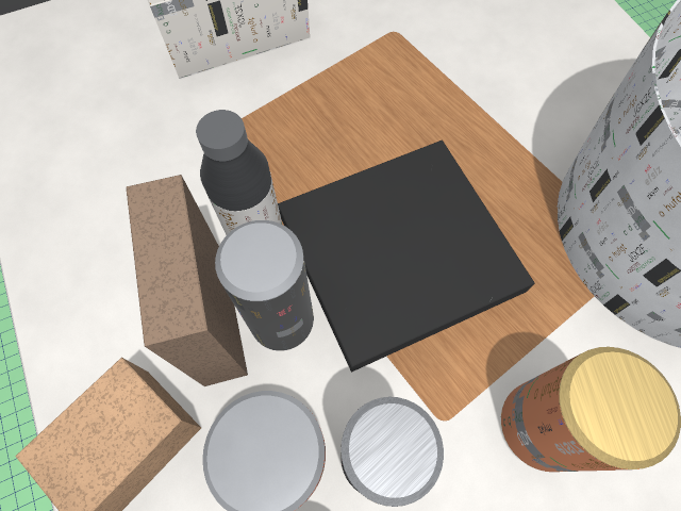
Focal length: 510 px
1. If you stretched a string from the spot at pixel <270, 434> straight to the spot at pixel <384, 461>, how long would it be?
124 millimetres
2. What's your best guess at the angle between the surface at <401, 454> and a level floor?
0°
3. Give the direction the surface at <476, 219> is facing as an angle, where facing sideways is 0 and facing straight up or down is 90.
90°
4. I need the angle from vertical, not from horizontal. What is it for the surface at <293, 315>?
0°
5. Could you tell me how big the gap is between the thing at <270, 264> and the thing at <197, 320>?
9 millimetres
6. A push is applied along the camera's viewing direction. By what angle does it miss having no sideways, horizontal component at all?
24°
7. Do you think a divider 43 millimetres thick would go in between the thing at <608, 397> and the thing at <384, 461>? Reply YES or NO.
YES
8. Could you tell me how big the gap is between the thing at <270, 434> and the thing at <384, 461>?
11 millimetres
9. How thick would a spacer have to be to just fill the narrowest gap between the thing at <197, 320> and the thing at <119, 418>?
22 millimetres
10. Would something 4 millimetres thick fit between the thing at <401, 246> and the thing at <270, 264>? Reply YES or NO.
YES
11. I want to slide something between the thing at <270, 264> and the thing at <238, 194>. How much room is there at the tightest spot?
32 millimetres
